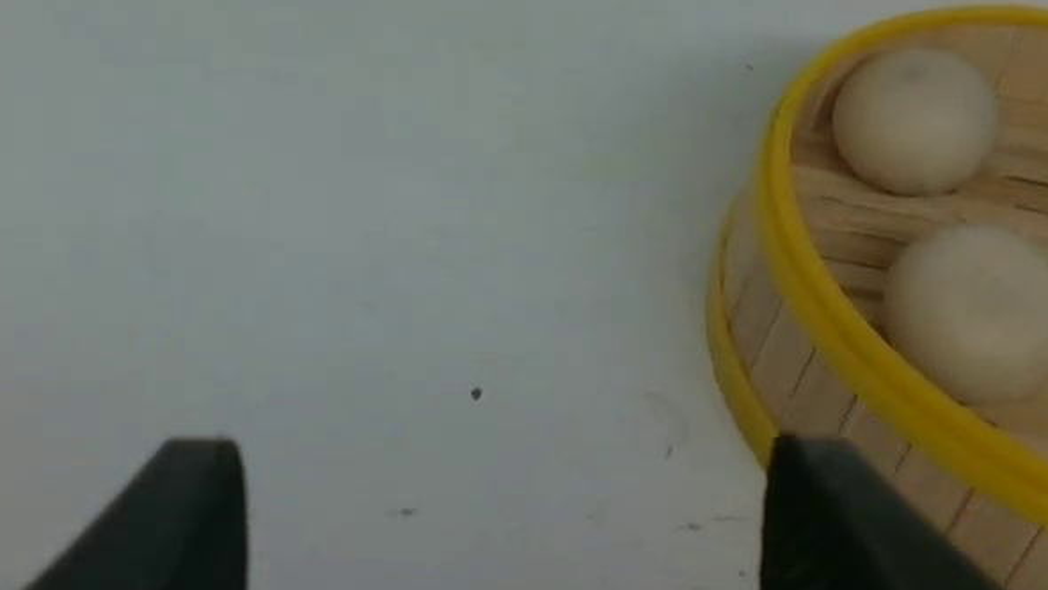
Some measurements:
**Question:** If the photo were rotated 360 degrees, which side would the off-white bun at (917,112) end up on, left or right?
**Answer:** right

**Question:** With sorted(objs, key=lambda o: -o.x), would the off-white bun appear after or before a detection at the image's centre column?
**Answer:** before

